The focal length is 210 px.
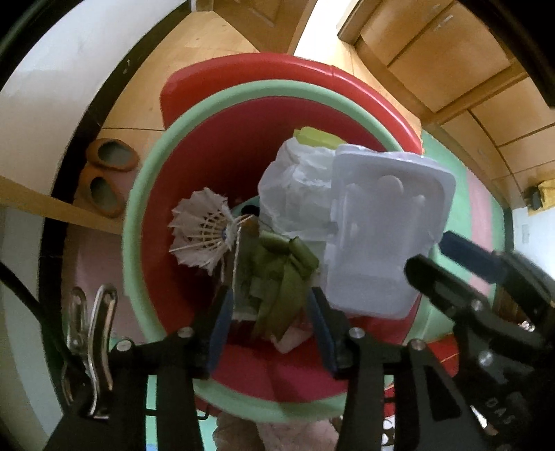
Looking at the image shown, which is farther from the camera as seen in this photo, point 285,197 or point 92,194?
point 92,194

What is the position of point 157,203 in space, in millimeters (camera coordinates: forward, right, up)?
(132, -77, 23)

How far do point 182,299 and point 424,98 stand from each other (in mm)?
1249

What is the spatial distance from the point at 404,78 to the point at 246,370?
123.4cm

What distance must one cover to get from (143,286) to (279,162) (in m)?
0.13

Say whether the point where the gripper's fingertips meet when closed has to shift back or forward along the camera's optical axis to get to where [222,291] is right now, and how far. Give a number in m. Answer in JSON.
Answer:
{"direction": "back", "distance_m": 0.022}

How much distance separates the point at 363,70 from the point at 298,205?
3.848ft

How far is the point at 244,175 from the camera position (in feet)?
0.68

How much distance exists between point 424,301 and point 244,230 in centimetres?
16.9

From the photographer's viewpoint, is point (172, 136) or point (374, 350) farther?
point (172, 136)

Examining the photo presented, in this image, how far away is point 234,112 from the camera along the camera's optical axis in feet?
0.45

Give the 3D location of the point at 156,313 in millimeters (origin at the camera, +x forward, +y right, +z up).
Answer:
(105, -65, -44)

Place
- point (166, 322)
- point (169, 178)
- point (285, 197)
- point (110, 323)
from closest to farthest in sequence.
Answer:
1. point (110, 323)
2. point (166, 322)
3. point (169, 178)
4. point (285, 197)

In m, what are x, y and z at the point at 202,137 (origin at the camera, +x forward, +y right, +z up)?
(0.138, -0.048, 0.072)

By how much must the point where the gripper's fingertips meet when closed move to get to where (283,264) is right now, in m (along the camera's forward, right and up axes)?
(0.032, 0.012, 0.014)

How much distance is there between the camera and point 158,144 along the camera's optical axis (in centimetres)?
11.3

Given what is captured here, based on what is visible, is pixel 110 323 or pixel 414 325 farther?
pixel 414 325

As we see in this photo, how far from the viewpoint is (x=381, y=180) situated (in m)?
0.10

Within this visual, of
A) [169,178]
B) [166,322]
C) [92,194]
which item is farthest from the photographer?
[92,194]

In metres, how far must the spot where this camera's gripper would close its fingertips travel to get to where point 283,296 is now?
0.03

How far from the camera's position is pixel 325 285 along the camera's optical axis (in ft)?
0.47

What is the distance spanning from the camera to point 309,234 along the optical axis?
162mm

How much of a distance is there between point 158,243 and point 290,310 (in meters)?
0.12

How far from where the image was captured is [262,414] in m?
0.09

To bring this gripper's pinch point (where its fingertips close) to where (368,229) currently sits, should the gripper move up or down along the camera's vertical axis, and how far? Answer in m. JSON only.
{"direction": "up", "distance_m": 0.039}

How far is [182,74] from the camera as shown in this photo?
126mm

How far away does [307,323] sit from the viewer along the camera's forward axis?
0.621 ft
